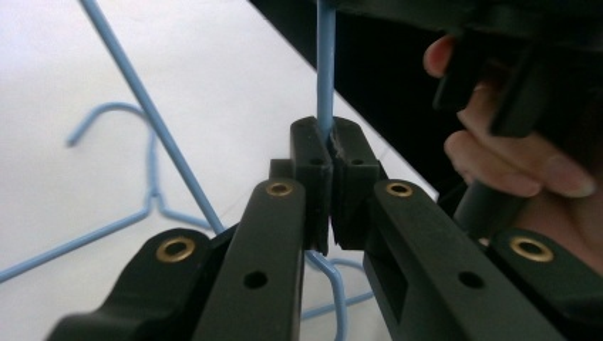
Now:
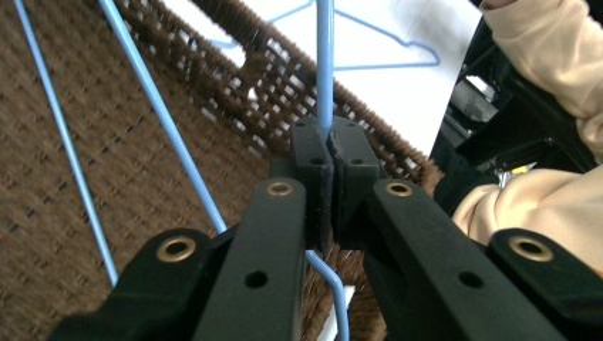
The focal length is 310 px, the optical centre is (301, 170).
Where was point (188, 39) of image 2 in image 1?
out of view
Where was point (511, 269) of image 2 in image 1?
on the gripper
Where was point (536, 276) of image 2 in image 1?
on the gripper
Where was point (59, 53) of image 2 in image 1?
out of view
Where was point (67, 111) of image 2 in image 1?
out of view
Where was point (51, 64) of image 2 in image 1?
out of view
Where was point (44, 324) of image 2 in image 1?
out of view
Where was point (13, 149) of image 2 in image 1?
out of view
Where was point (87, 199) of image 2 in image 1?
out of view
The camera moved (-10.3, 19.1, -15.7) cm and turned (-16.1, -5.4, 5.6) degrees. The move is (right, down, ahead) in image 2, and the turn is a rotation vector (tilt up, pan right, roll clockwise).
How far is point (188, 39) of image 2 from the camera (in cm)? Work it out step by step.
In image 1: out of view, so can't triangulate
Depth ≈ 23.3 cm
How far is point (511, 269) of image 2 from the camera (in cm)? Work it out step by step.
In image 1: it moves with the camera, so can't triangulate
Depth ≈ 5.9 cm
